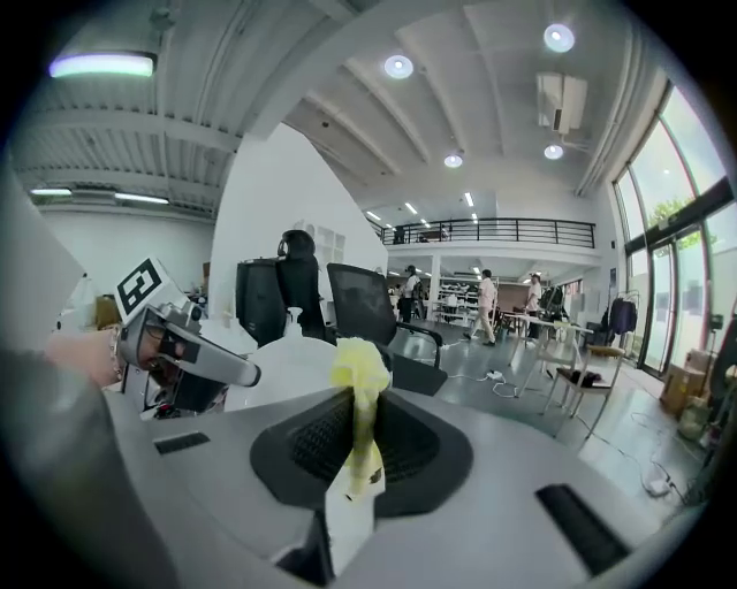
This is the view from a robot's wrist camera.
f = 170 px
**Question:** Find the depth of point <384, 299>. A rough figure will do. Tell me briefly.
**Answer:** Close to 1.1 m.

**Question:** how far apart point <244, 380> and point <384, 299>
A rough figure will do. Tell me briefly.
**Answer:** Close to 1.0 m.

**Question:** For point <388, 315> and the plate at <282, 367>, which is farther from the camera? Tell me briefly.
**Answer:** It would be point <388, 315>.

**Question:** How far back from the lens is point <487, 165>? A rough figure will do. Tell me briefly.
**Answer:** Around 4.1 m.

**Question:** Distance of point <417, 181> from the lens? A rough figure will do. Tell me briefly.
**Answer:** I'd estimate 5.4 m.

